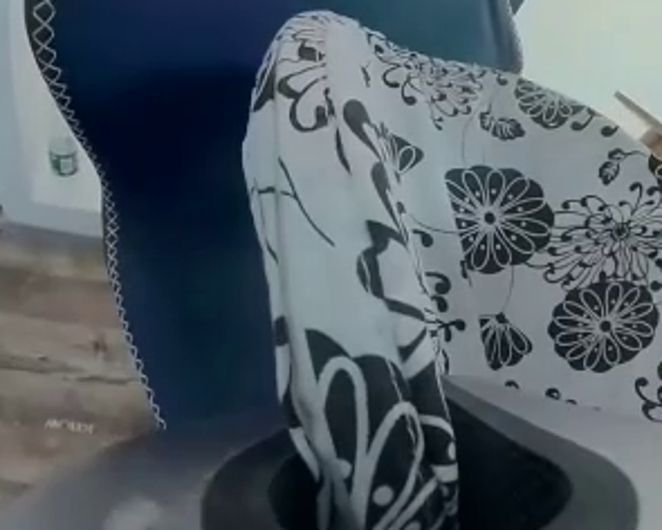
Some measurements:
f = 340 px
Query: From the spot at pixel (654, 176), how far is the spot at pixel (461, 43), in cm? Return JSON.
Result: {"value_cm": 21.6}
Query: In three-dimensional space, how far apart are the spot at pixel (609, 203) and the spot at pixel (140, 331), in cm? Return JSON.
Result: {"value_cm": 34.9}
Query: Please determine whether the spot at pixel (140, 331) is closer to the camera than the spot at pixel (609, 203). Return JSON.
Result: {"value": false}
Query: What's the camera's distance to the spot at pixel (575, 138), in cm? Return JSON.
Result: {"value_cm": 19.0}
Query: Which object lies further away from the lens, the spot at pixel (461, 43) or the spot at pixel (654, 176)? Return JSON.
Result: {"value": "spot at pixel (461, 43)"}
